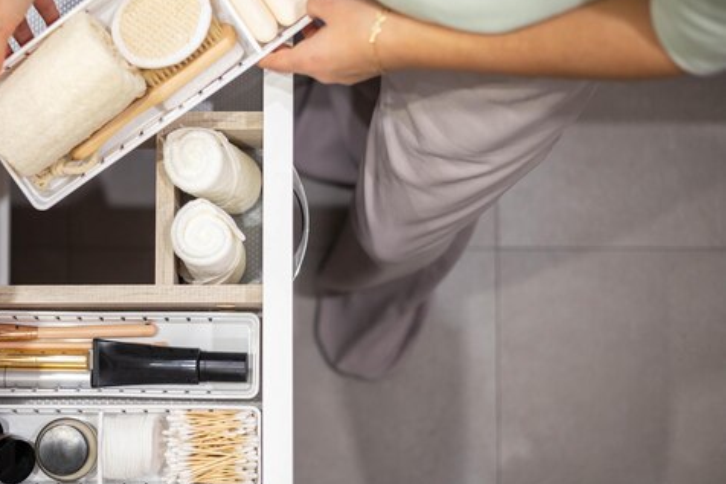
What is the distance between the camera and the makeup brush @ (x=23, y=333)? In centimeters, please. I'd estimate 107.3 centimetres.
Give me the longest visible dimension of the wooden scrub brush @ (x=147, y=101). In centimeters, please. Estimated 18.3 centimetres.
Using depth, how far is the white drawer organizer @ (x=96, y=475) from the black cosmetic tube @ (x=163, y=365)? In centimeters, please. About 9.8 centimetres, straight-line.
Can you estimate how wide the black cosmetic tube @ (x=163, y=365) actually is? In centimeters, please. About 2.8 centimetres, judging by the image.
What distance is the black cosmetic tube @ (x=163, y=365) from the camera at? In centimeters, please. The depth is 106.9 centimetres.
If you measured the black cosmetic tube @ (x=163, y=365) with a tape, what would you get along its longest side? In centimeters, please. I'd guess 11.9 centimetres.
The wooden scrub brush @ (x=147, y=101) is how far from the makeup brush @ (x=23, y=333)? In centimeters, please. Straight line: 21.1 centimetres.
